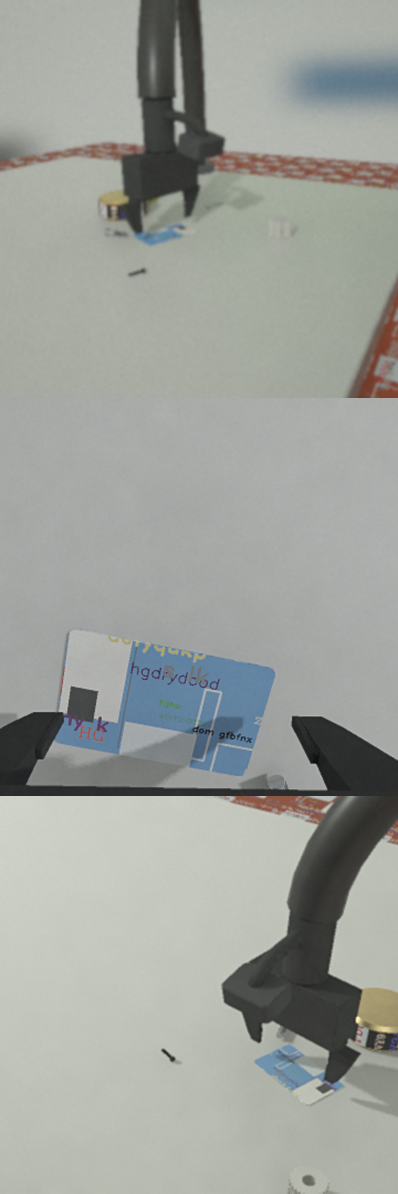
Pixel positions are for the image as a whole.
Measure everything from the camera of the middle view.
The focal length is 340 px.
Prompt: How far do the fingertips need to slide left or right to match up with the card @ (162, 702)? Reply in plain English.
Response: I'd say 0.7 centimeters left.

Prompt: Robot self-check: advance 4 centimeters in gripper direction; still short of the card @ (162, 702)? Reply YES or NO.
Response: NO

